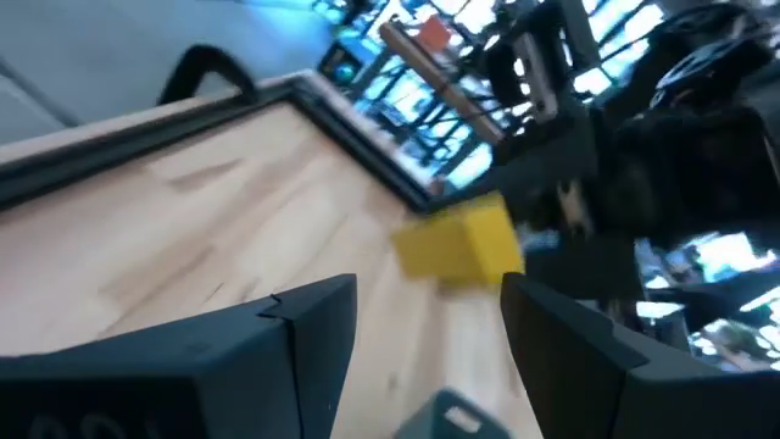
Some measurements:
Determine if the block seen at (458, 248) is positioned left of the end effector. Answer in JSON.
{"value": false}

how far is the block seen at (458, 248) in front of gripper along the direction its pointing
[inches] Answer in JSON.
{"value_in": 1.5}

